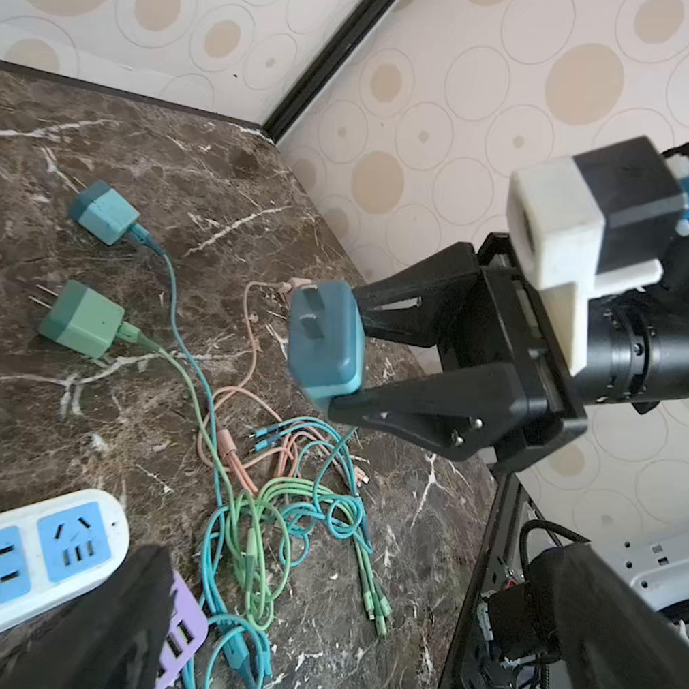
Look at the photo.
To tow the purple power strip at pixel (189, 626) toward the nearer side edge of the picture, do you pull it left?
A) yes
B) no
A
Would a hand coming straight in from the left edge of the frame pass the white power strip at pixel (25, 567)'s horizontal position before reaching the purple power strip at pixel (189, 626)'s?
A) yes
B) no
A
